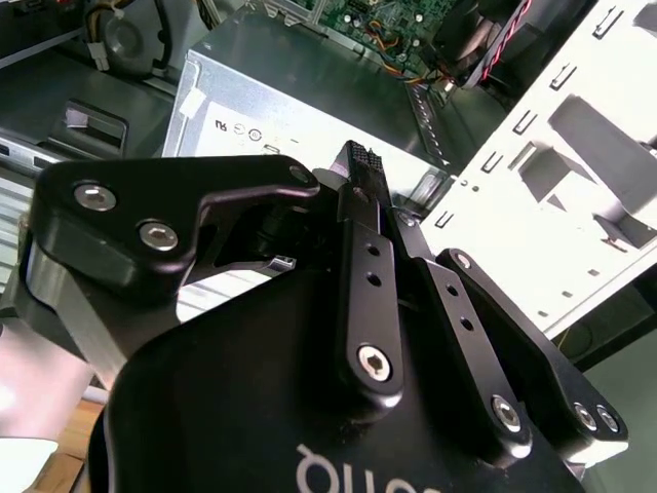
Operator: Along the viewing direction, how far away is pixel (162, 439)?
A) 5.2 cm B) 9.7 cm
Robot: A
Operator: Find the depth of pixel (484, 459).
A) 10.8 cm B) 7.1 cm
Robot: B
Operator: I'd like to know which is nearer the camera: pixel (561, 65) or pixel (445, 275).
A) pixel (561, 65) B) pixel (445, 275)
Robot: B
